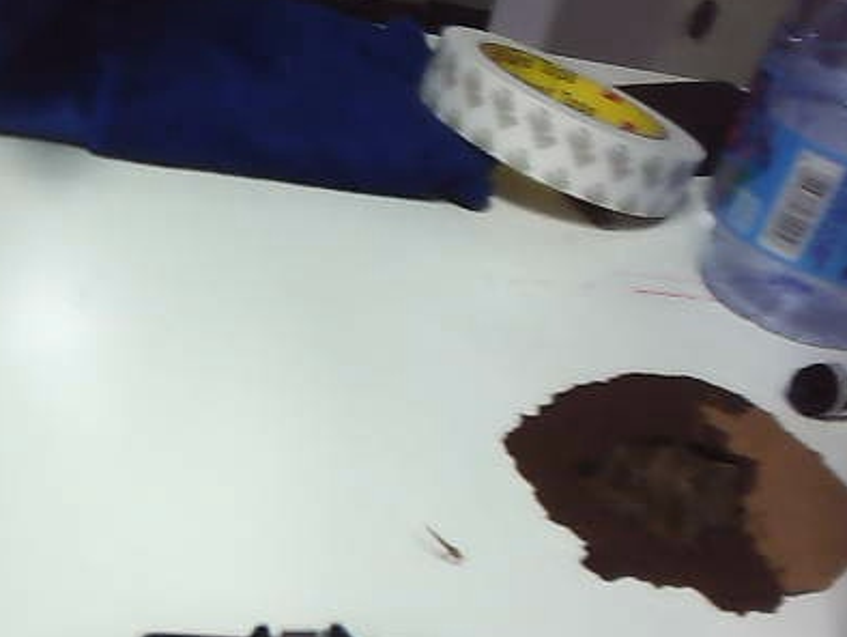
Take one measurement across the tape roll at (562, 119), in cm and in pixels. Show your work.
Physical size ≈ 11.4 cm
Edges: (429, 61), (688, 191)
Apparent size = sqrt((688 - 429)^2 + (191 - 61)^2) = 290 px
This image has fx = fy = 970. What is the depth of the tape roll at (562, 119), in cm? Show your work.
Depth = focal length * physical size / apparent size = 970 * 11.4 / 290 = 38.1 cm
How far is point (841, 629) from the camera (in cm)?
21.9
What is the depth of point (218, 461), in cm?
22.3
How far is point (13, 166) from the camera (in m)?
0.332
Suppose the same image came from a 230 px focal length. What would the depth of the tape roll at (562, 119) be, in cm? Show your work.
Depth = focal length * physical size / apparent size = 230 * 11.4 / 290 = 9.0 cm
